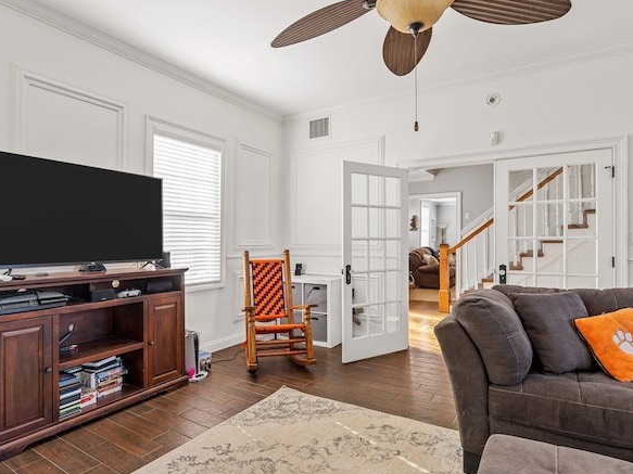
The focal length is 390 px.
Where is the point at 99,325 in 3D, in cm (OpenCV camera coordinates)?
(-168, 69, 301)

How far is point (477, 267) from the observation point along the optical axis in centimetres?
630

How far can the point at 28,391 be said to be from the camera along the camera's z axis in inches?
88.7

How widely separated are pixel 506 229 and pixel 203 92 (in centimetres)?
338

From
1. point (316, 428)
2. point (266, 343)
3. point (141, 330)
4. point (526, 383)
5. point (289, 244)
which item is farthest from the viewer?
point (289, 244)

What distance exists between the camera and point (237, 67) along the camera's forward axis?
3748mm

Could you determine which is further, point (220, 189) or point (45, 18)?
point (220, 189)

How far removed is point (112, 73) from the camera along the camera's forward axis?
321cm

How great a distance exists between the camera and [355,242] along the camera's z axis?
4.38 m

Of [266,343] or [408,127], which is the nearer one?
[266,343]

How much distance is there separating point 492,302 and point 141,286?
2.57m

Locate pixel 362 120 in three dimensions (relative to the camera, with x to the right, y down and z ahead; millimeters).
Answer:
(548, -1396, 4659)

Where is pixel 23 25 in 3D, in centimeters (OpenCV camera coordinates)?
(-202, -146, 267)

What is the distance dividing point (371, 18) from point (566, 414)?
2.81 m

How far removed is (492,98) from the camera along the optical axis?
3.91m

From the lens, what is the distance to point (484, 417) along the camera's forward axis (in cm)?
194

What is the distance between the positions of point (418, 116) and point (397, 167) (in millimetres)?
599

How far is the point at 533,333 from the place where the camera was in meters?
2.13

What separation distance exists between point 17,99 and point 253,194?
249cm

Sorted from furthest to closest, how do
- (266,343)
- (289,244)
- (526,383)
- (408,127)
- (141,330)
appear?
(289,244)
(408,127)
(266,343)
(141,330)
(526,383)

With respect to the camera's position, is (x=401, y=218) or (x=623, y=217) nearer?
(x=623, y=217)

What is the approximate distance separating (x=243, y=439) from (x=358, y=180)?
278 centimetres

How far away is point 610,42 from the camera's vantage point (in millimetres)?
3330
